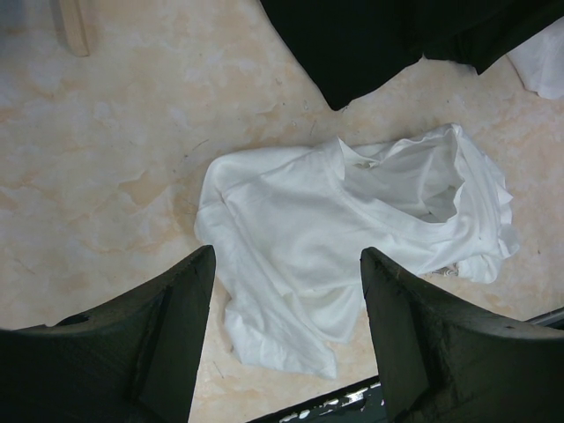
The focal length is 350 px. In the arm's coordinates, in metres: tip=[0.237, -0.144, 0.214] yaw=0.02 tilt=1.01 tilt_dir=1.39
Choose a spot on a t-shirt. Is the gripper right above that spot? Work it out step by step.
T-shirt: pixel (352, 239)
Where the gripper would land: (236, 253)
Gap right in the image ≈ 0.106 m
Gap up in the image ≈ 0.012 m
Image right, in the arm's axes = (cos(yaw), sin(yaw)) = (cos(0.02), sin(0.02)) = (1.000, 0.020)
Image up, in the arm's axes = (-sin(yaw), cos(yaw)) = (-0.020, 1.000)
Move = gap right · image right + gap up · image up = 0.106 · (1.000, 0.020) + 0.012 · (-0.020, 1.000) = (0.106, 0.014) m
Goal = tip + move = (0.237, -0.144) + (0.106, 0.014) = (0.343, -0.130) m
Distance to move = √(0.106² + 0.014²) = 0.107 m
Lined up (within 0.02 m)? 0.107 ≥ 0.02, so no
